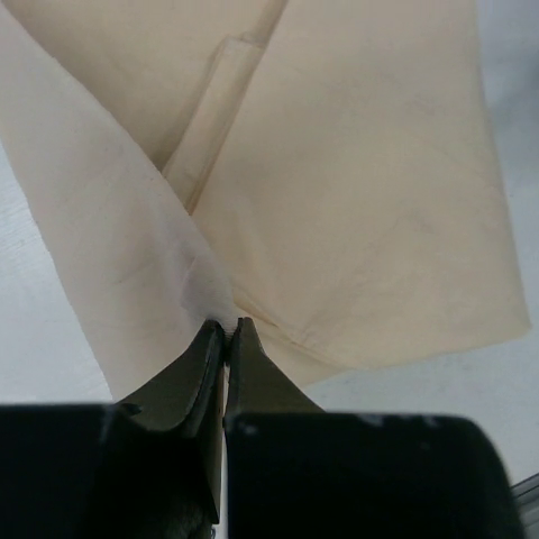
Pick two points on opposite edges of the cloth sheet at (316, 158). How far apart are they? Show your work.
Physical size ≈ 35.6 cm
Opposite edges: (31, 208), (489, 128)
Size in the image = √((489 − 31)² + (208 − 128)²) = 465 px
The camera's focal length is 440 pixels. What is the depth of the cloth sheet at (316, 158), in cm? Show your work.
Distance from the camera = focal length × physical size / size in the image = 440 × 35.6 / 465 = 33.7 cm
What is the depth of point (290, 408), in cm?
7.5
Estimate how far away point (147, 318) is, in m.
0.31
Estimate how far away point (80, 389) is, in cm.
34.9
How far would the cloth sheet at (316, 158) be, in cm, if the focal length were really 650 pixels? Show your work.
Distance from the camera = focal length × physical size / size in the image = 650 × 35.6 / 465 = 49.8 cm
